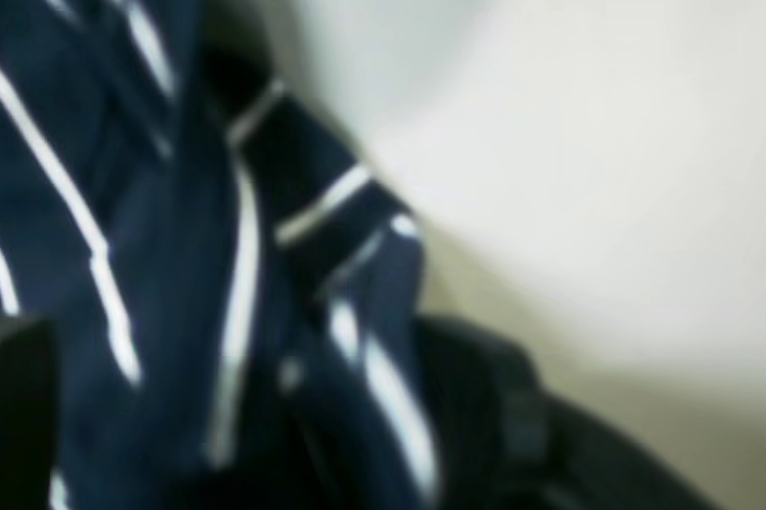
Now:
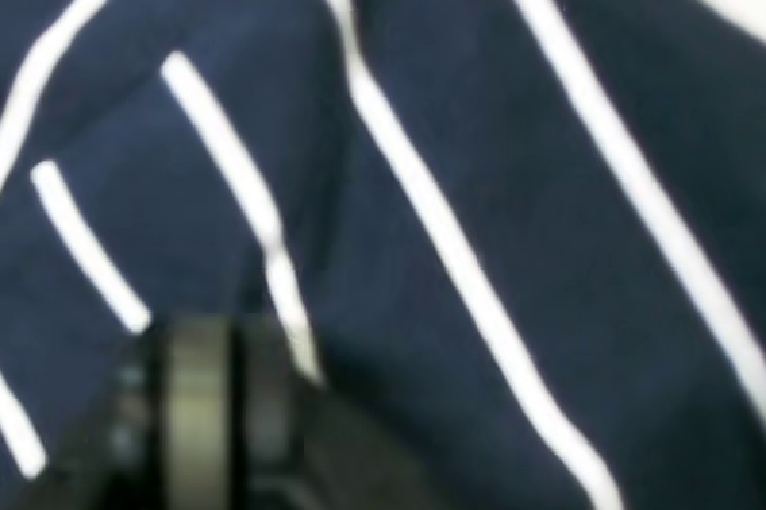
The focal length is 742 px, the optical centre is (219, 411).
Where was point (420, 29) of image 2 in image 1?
out of view
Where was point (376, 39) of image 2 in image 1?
out of view
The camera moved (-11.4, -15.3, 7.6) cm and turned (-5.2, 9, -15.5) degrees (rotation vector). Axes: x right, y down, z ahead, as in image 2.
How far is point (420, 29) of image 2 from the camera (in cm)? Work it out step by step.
In image 1: out of view, so can't triangulate
Estimated depth ≈ 12.0 cm
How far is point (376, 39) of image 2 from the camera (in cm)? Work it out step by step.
In image 1: out of view, so can't triangulate
Estimated depth ≈ 12.1 cm
